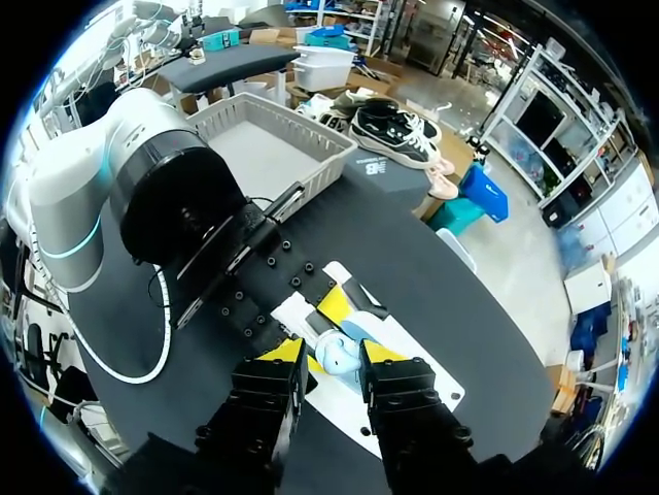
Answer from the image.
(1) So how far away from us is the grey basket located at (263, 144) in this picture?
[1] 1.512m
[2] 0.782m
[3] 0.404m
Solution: [3] 0.404m
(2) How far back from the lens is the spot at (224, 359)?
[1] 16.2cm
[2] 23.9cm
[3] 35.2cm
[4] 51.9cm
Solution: [2] 23.9cm
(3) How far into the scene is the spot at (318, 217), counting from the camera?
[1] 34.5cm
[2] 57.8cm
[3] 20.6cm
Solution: [1] 34.5cm
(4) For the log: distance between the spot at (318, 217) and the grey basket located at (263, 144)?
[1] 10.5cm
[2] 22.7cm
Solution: [2] 22.7cm
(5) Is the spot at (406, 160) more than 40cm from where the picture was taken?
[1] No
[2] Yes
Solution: [2] Yes
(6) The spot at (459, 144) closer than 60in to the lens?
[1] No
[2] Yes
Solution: [2] Yes
